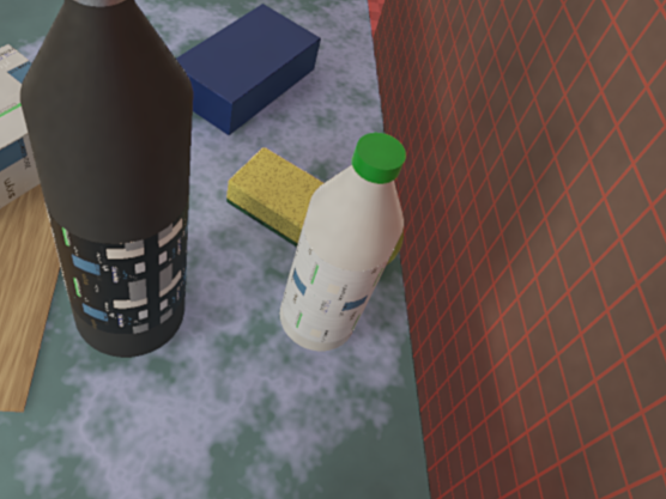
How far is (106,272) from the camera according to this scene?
15.25 inches

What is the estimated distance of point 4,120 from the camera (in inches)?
20.01

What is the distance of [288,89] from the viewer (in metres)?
0.694

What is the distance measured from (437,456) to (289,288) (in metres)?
0.330

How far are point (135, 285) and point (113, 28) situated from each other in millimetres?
180

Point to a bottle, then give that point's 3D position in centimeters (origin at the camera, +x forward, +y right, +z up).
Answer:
(113, 153), at (30.3, -10.7, 4.7)

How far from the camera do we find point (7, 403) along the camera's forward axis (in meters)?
0.448

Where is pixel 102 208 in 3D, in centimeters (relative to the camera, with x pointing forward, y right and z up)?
(33.6, -12.4, 2.2)

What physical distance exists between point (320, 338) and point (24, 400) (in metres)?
0.223

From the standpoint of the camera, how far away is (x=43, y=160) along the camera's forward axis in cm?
31.9

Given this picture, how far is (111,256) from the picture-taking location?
1.226 ft

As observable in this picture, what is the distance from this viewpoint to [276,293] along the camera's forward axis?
548 millimetres

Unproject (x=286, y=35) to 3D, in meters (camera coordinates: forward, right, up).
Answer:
(0.679, -0.050, 0.231)

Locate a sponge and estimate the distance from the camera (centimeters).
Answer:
(273, 194), 56.8 centimeters

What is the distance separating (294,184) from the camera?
1.900 ft
